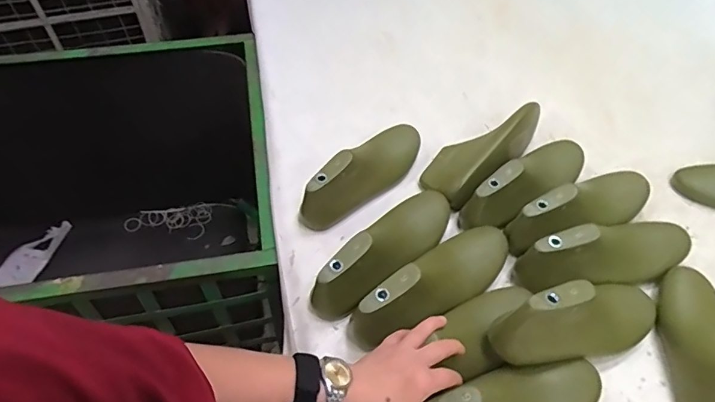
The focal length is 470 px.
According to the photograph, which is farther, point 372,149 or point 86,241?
point 86,241

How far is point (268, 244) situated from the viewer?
714 millimetres

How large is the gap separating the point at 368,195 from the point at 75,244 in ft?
3.321

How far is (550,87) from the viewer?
0.959 metres

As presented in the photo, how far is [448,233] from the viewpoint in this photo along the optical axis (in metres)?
0.701

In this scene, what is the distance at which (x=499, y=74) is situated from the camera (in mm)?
966

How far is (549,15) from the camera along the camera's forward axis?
1154mm

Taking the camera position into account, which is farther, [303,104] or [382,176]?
[303,104]

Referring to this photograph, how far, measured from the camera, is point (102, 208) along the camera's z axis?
1291 mm

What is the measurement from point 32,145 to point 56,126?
0.240 feet

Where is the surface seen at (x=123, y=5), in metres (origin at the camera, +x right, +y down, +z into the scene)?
(-0.702, -0.588, 1.381)

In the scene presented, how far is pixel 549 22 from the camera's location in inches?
44.71

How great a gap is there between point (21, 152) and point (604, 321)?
1.154m

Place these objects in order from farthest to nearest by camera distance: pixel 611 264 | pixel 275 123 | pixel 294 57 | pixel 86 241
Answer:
pixel 86 241 > pixel 294 57 > pixel 275 123 > pixel 611 264

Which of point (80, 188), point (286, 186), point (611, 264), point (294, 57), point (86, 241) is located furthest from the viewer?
point (86, 241)

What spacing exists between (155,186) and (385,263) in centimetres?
84.0

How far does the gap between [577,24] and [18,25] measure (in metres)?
1.545

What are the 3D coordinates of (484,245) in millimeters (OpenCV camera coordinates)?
(181, 63, 670)

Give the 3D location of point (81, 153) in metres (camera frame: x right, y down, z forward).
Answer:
(-0.613, -0.105, 1.024)

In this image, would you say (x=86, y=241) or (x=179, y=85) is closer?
(x=179, y=85)

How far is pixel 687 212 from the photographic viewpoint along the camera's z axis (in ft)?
2.506

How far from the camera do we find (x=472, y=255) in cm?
65.3

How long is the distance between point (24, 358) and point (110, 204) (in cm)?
124.0
